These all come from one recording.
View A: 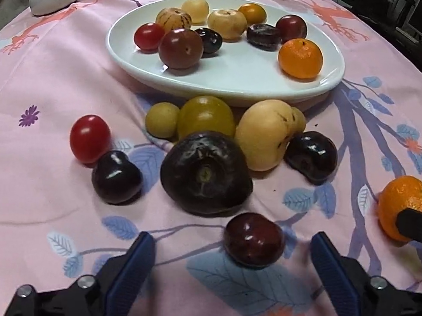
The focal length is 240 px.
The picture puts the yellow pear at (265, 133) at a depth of 13.0 centimeters.
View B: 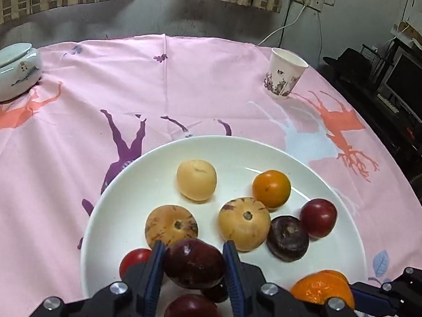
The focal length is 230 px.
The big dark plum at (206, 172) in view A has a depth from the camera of 11.9 centimeters.
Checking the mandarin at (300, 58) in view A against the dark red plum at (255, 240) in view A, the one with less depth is the dark red plum.
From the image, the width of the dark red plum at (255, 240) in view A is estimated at 3.1 centimeters.
